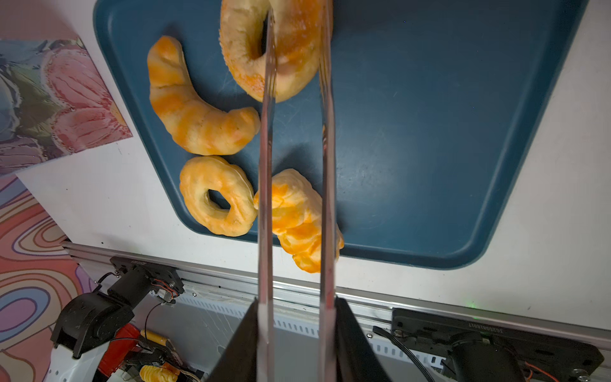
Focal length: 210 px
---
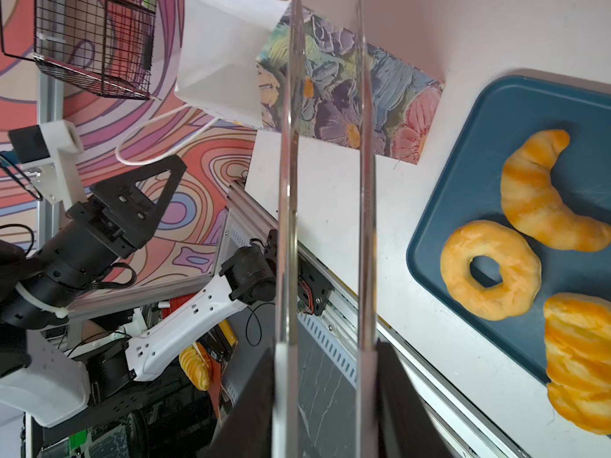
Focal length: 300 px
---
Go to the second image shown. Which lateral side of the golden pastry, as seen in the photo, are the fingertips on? left
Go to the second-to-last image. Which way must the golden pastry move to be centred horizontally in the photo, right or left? right
